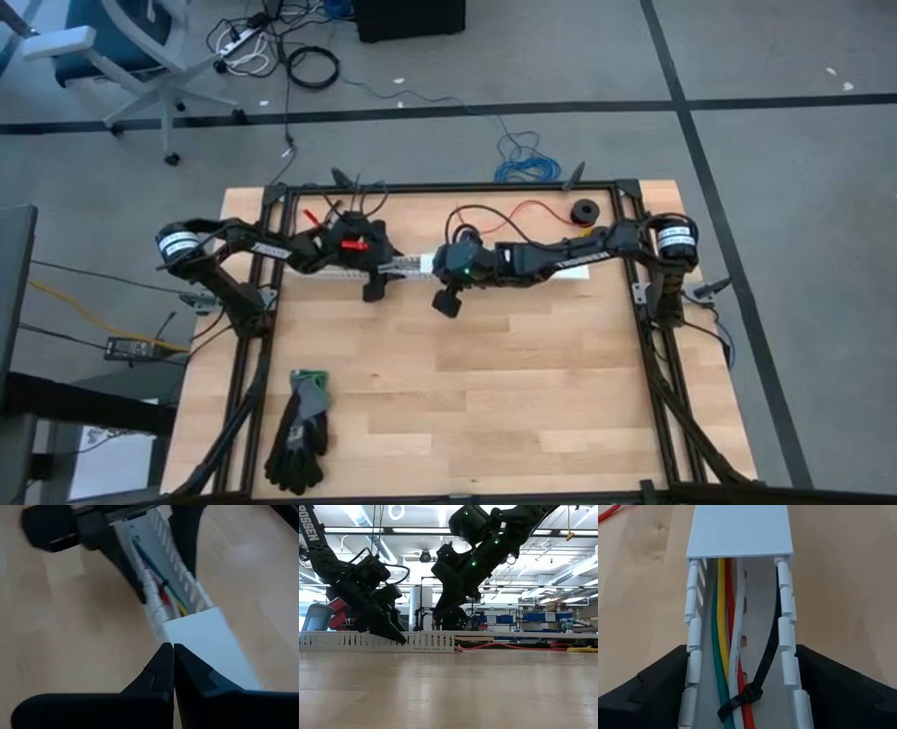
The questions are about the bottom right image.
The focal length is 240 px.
Query: How far do the fingertips need to slide left or right to match up with the slotted channel at (758, 604) (centimeters)?
Result: 1.2 cm to the right
Query: What distance along the pointing axis separates the jaws from the slotted channel at (758, 604)?
[1] 2.7 cm
[2] 4.6 cm
Result: 2
